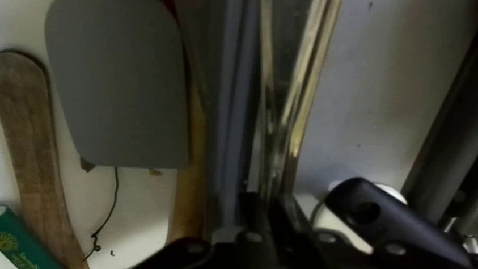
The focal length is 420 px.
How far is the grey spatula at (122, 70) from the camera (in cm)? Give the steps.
Real span ~ 5.7 cm
Opposite edges: (51, 75), (186, 66)
Span in pixels = sqrt((186 - 51)**2 + (75 - 66)**2) = 135 px
Distance = focal length * real span / span in pixels = 420 * 5.7 / 135 = 17.7 cm
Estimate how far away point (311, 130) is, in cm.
19.2
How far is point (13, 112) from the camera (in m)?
0.199
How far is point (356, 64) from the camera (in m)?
0.171
